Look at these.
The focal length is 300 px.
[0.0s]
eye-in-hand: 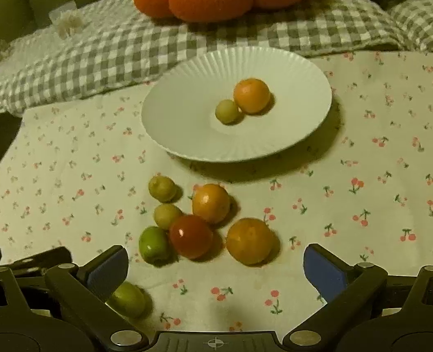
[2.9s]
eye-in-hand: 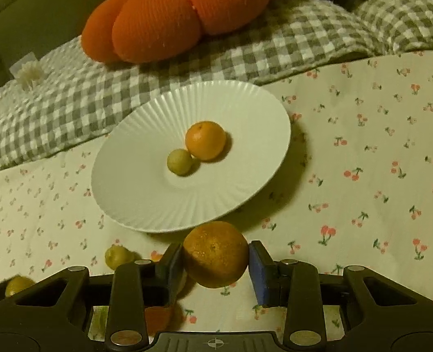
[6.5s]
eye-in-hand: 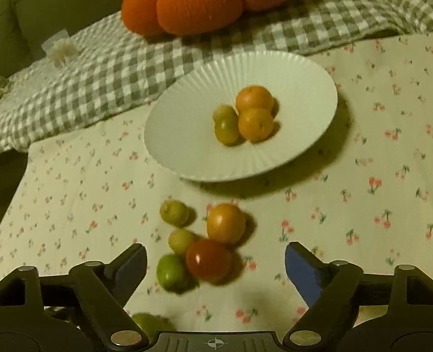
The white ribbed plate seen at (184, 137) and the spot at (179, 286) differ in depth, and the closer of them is the spot at (179, 286).
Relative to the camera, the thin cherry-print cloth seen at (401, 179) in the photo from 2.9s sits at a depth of 0.229 m.
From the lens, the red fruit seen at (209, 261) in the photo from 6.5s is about 0.218 m away.
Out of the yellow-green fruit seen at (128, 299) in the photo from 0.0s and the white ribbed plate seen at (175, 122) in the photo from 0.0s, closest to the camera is the yellow-green fruit.
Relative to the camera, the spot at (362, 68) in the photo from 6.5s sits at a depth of 0.329 m.
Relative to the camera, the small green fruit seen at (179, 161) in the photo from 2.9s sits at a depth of 0.305 m.
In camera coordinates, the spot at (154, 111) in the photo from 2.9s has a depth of 0.361 m.
